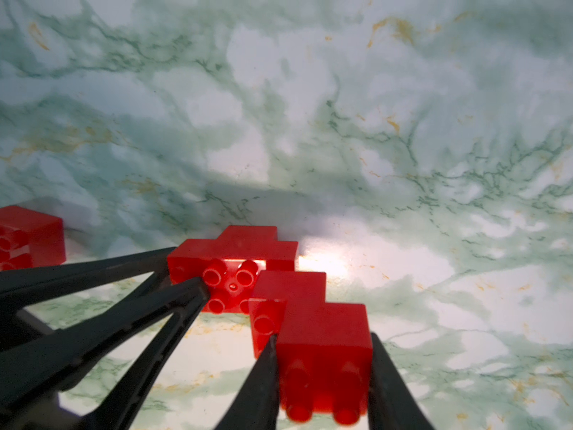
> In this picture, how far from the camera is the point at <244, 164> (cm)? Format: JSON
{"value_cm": 14.6}
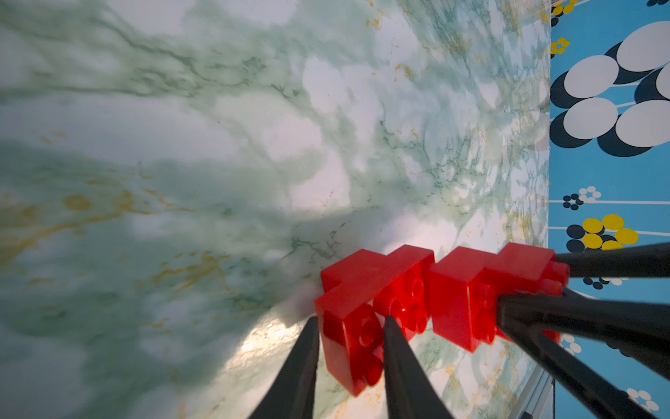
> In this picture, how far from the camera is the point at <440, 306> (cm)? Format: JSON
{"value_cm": 11.1}
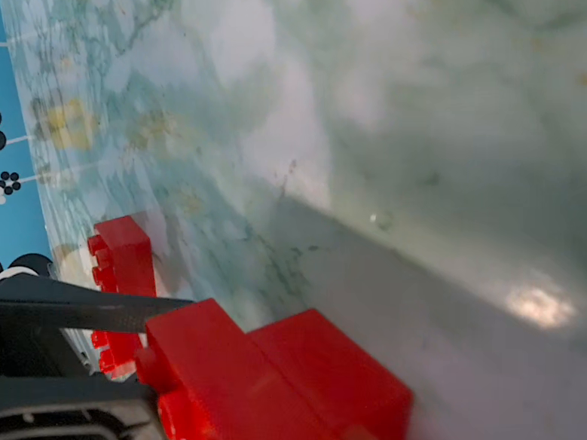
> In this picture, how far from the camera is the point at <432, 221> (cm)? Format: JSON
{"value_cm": 9.1}
